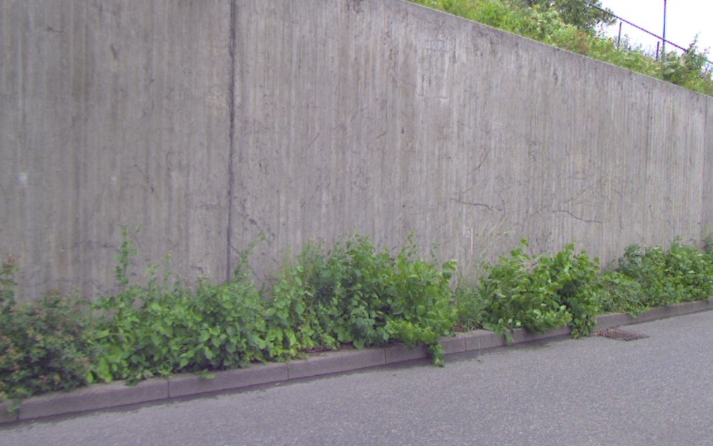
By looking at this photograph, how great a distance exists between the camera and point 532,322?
7.00 metres

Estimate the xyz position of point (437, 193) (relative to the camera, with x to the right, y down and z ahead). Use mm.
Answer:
(995, -353, 8323)

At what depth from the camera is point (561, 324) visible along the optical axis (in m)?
7.52

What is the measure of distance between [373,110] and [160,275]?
3191 mm

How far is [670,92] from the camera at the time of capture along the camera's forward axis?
1185cm

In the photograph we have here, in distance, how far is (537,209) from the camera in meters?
9.61

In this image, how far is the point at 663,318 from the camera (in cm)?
836

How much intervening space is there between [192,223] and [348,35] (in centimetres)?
270

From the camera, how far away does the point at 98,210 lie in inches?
228

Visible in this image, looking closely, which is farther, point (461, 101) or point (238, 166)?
point (461, 101)

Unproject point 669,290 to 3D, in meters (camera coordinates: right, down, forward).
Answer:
(4.17, 0.86, 9.16)

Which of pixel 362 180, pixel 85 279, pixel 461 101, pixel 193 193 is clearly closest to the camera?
pixel 85 279

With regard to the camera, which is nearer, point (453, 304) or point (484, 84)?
point (453, 304)

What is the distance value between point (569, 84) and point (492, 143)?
1.87 meters

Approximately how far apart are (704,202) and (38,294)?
12348 mm

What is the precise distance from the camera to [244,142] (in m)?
6.59

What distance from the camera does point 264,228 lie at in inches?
269

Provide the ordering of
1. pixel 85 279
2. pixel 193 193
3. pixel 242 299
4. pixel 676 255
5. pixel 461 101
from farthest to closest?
pixel 676 255 → pixel 461 101 → pixel 193 193 → pixel 85 279 → pixel 242 299

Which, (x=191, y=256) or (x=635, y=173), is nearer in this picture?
(x=191, y=256)

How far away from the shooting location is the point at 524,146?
30.4 ft

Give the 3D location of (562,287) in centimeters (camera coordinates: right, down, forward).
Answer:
(233, 70, 770)

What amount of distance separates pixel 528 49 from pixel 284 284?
17.9ft

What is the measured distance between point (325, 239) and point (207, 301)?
2167mm
